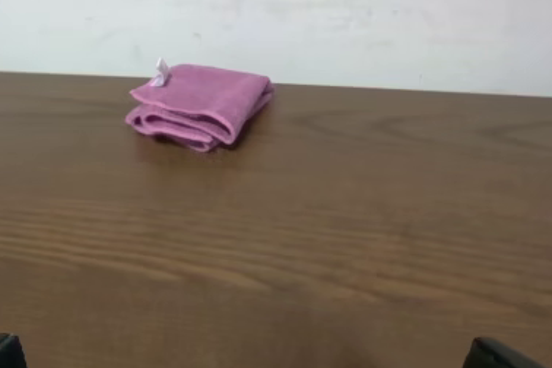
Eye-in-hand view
1. In this image, is the purple cloth seen at (x=196, y=111) narrower than 80 mm? Yes or no?
no
